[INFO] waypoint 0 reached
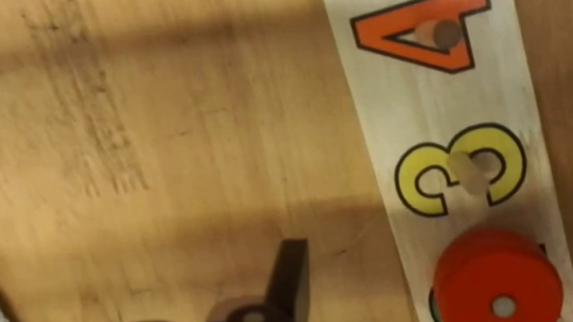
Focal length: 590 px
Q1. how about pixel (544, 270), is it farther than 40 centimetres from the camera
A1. No.

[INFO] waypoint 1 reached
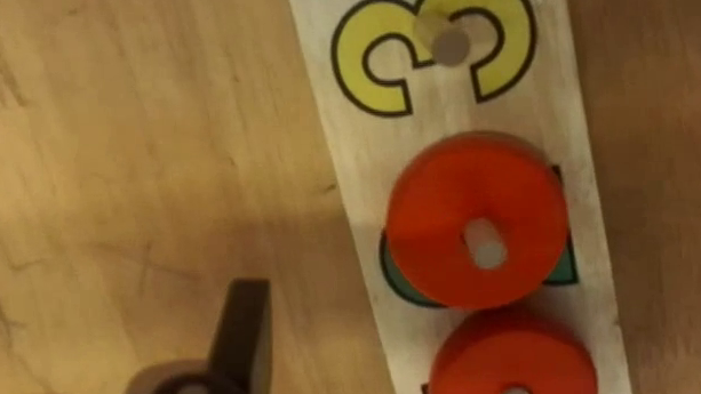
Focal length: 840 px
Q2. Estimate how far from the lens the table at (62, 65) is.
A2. 18.2 centimetres.

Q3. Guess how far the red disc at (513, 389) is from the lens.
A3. 18.5 centimetres.

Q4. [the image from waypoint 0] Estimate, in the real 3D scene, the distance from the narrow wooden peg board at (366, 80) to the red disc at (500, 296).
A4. 7.8 centimetres.

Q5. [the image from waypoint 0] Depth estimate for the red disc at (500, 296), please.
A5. 16.5 centimetres.

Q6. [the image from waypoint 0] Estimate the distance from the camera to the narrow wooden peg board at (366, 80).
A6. 18.7 centimetres.

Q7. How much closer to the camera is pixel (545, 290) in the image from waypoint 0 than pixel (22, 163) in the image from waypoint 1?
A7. 2.7 centimetres.

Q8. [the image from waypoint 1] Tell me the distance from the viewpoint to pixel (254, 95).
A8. 18.5 centimetres.

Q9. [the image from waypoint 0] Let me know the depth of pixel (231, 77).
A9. 19.4 centimetres.

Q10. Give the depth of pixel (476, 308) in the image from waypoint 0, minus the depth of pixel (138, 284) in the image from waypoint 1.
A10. -3.1 centimetres.

